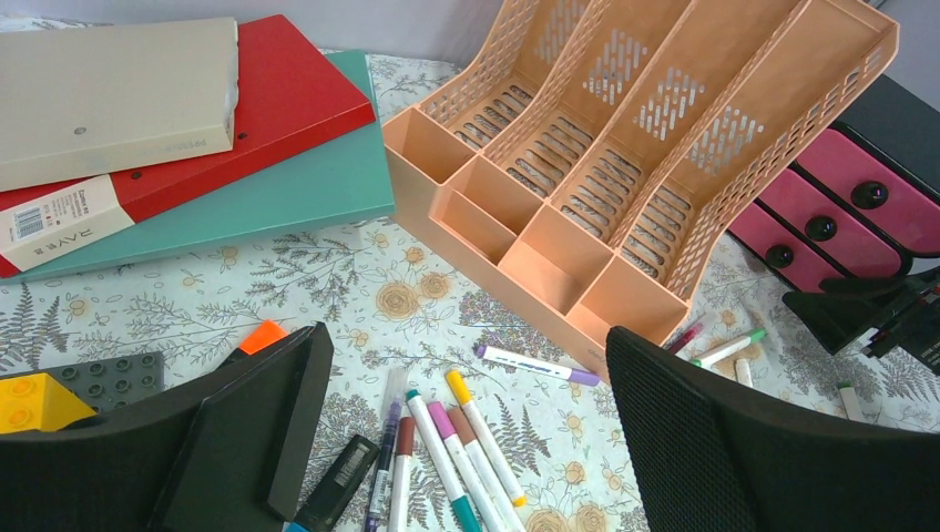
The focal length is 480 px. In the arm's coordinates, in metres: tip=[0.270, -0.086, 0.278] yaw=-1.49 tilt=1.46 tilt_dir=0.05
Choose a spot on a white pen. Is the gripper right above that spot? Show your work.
White pen: at (458, 420)
Going straight down, the gripper lands at: (375, 476)
Error right in the picture ≈ 0.064 m
Error up in the picture ≈ 0.048 m
Picture right, in the arm's axes = (cos(yaw), sin(yaw)) = (cos(-1.49), sin(-1.49)) = (0.081, -0.997)
Picture up, in the arm's axes = (-sin(yaw), cos(yaw)) = (0.997, 0.081)
Move = error right · picture right + error up · picture up = 0.064 · (0.081, -0.997) + 0.048 · (0.997, 0.081) = (0.053, -0.060) m
New position = tip + move = (0.270, -0.086) + (0.053, -0.060) = (0.323, -0.146) m
Distance to move = √(0.053² + (-0.060)²) = 0.080 m
Lined up (within 0.02 m)? 0.080 ≥ 0.02, so no
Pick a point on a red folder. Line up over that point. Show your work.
Red folder: at (302, 108)
Going straight down, the gripper lands at: (375, 476)
Error right in the picture ≈ -0.106 m
Error up in the picture ≈ 0.285 m
Picture right, in the arm's axes = (cos(yaw), sin(yaw)) = (cos(-1.49), sin(-1.49)) = (0.081, -0.997)
Picture up, in the arm's axes = (-sin(yaw), cos(yaw)) = (0.997, 0.081)
Move = error right · picture right + error up · picture up = -0.106 · (0.081, -0.997) + 0.285 · (0.997, 0.081) = (0.276, 0.129) m
New position = tip + move = (0.270, -0.086) + (0.276, 0.129) = (0.546, 0.043) m
Distance to move = √(0.276² + 0.129²) = 0.305 m
Lined up before moving (within 0.02 m)? 0.305 ≥ 0.02, so no
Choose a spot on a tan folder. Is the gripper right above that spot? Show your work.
Tan folder: at (119, 93)
Going straight down, the gripper lands at: (375, 476)
Error right in the picture ≈ -0.258 m
Error up in the picture ≈ 0.283 m
Picture right, in the arm's axes = (cos(yaw), sin(yaw)) = (cos(-1.49), sin(-1.49)) = (0.081, -0.997)
Picture up, in the arm's axes = (-sin(yaw), cos(yaw)) = (0.997, 0.081)
Move = error right · picture right + error up · picture up = -0.258 · (0.081, -0.997) + 0.283 · (0.997, 0.081) = (0.261, 0.280) m
New position = tip + move = (0.270, -0.086) + (0.261, 0.280) = (0.531, 0.194) m
Distance to move = √(0.261² + 0.280²) = 0.383 m
Lined up (within 0.02 m)? 0.383 ≥ 0.02, so no
